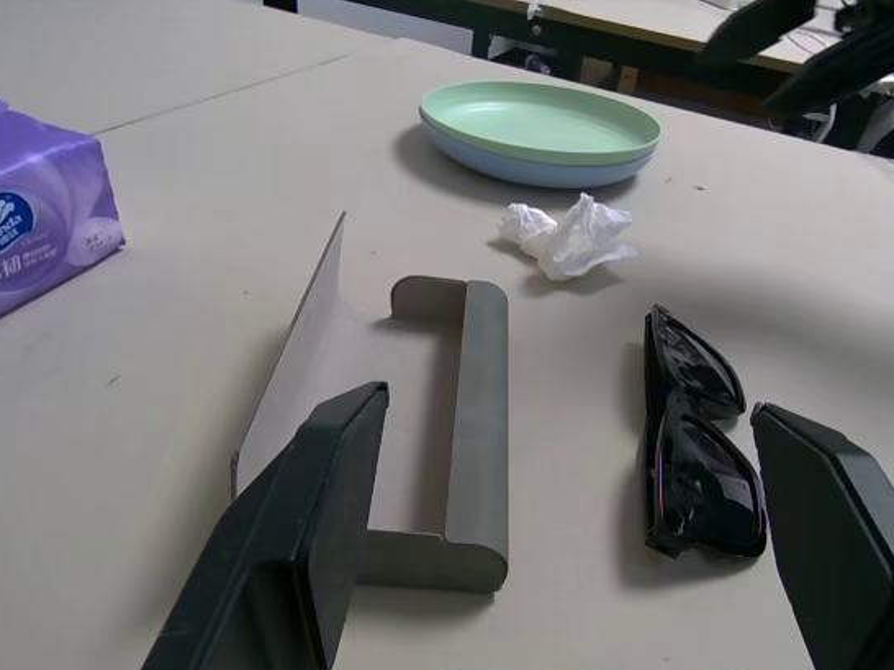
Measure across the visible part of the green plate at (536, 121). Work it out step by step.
Real size: about 19.0 cm
Endpoints: (421, 105), (658, 139)
Size in the image = sqrt((658 - 421)^2 + (139 - 105)^2) = 239 px
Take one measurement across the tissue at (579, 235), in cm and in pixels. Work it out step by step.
Real size: about 6.5 cm
Endpoints: (517, 245), (624, 229)
Size in the image = sqrt((624 - 517)^2 + (245 - 229)^2) = 108 px
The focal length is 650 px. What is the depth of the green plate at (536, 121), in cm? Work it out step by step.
Distance from the camera = focal length * real size / size in the image = 650 * 19.0 / 239 = 51.7 cm
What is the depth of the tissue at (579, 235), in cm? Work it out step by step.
Distance from the camera = focal length * real size / size in the image = 650 * 6.5 / 108 = 39.1 cm
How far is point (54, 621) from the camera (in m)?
0.19
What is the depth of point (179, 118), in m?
0.48
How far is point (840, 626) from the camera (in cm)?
9.0
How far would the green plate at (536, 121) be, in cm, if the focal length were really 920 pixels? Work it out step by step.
Distance from the camera = focal length * real size / size in the image = 920 * 19.0 / 239 = 73.1 cm
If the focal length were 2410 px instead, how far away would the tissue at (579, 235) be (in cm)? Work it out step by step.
Distance from the camera = focal length * real size / size in the image = 2410 * 6.5 / 108 = 145.0 cm
